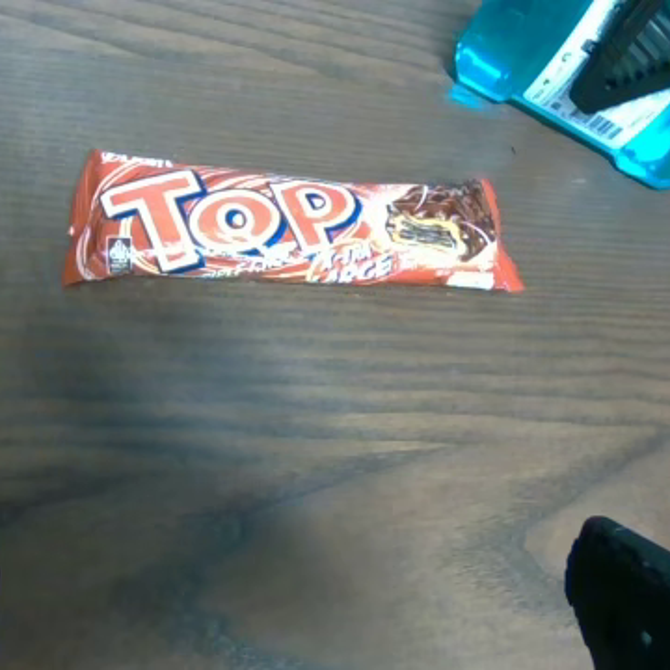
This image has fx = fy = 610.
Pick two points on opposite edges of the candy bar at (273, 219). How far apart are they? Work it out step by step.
Real size ~ 16.8 cm
Edge pixels: (72, 217), (498, 223)
Apparent size = sqrt((498 - 72)**2 + (223 - 217)**2) = 426 px
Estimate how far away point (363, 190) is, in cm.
24.0
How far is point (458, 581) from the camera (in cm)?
19.4
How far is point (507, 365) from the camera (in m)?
0.24
